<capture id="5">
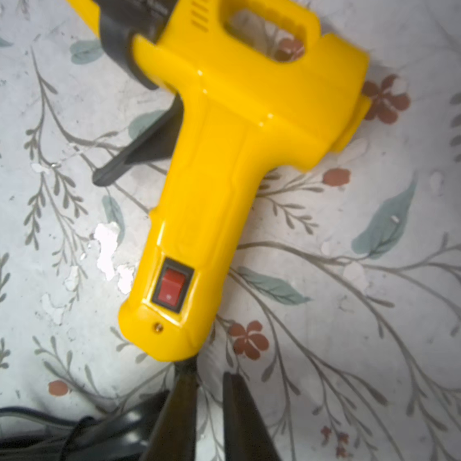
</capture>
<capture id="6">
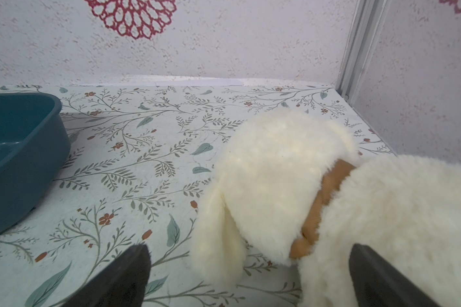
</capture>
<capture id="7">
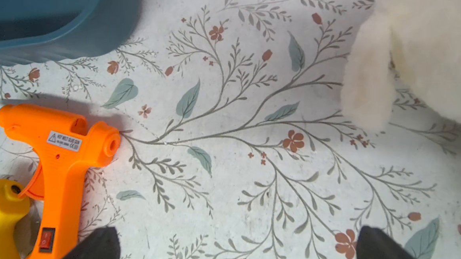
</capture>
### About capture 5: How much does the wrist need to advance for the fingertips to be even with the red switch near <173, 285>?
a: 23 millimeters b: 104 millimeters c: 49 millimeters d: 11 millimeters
d

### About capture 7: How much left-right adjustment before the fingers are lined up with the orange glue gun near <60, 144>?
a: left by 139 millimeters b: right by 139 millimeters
a

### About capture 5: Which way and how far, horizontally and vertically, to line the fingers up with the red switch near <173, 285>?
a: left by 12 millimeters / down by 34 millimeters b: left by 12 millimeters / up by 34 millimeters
b

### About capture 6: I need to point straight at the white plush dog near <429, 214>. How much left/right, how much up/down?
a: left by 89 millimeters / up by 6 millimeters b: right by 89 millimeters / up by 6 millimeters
b

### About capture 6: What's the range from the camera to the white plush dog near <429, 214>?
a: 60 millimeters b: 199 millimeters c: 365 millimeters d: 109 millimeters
d

